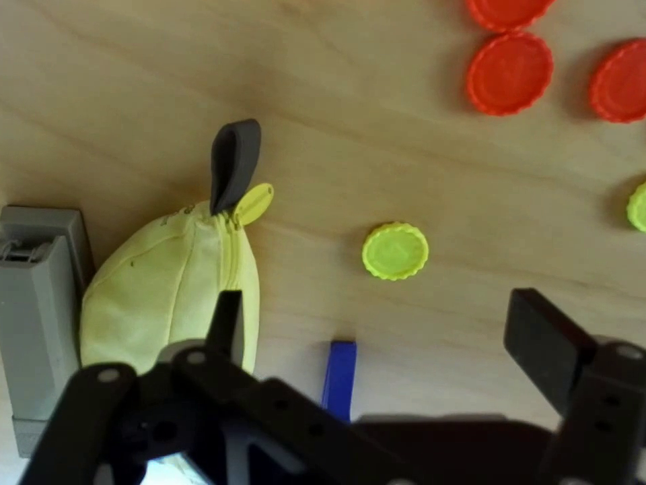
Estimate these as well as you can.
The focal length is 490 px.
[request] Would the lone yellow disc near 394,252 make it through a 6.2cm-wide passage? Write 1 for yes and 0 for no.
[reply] 1
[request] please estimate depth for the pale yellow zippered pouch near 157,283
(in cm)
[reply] 22.4
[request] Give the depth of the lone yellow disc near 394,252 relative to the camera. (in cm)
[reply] 24.6
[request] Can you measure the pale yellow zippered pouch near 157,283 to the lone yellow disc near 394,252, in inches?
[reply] 4.5
